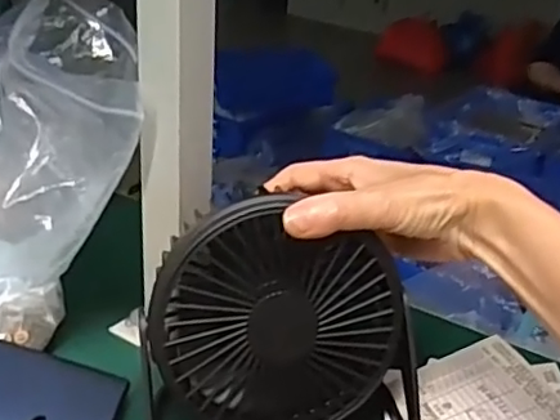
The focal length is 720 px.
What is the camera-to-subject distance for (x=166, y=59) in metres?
0.378

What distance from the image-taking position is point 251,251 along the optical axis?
408 millimetres

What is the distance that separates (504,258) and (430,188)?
5.0cm

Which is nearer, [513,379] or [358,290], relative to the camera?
[358,290]

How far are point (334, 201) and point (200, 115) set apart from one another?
4.13 inches

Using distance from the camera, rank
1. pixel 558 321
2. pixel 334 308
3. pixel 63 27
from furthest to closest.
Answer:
pixel 63 27
pixel 334 308
pixel 558 321

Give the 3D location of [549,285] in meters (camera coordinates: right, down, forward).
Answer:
(0.126, 0.035, 0.331)

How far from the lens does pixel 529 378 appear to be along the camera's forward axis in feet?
1.411

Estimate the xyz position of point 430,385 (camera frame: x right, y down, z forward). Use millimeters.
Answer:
(92, 107, 433)

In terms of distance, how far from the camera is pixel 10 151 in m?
0.444

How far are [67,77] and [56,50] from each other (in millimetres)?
120

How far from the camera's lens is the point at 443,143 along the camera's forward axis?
75.15 inches

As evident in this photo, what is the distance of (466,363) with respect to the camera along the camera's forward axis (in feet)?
1.467

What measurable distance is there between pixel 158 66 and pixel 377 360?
0.192 meters

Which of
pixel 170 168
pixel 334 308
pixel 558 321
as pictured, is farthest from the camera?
pixel 170 168

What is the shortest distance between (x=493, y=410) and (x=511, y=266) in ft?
0.359

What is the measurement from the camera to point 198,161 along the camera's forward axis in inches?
16.35

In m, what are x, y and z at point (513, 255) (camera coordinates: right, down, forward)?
(0.113, 0.022, 0.346)

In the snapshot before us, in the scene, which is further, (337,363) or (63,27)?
(63,27)

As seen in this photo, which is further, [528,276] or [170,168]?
[170,168]

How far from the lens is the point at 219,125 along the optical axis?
2.448m

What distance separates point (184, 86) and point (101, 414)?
182mm

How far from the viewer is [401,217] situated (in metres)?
0.352
